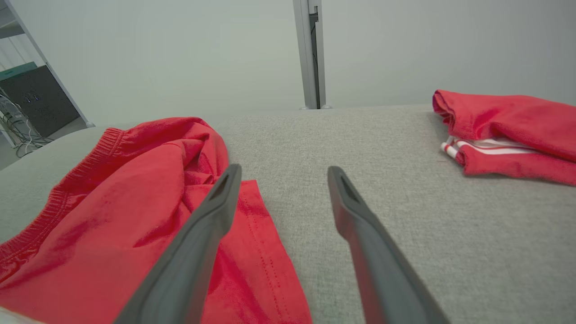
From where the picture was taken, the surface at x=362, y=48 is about 0.571 m away.
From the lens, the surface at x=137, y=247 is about 0.149 m away.
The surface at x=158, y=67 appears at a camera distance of 0.724 m.
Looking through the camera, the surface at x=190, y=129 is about 0.277 m away.
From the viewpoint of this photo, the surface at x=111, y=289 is 0.149 m away.
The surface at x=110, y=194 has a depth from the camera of 0.184 m.
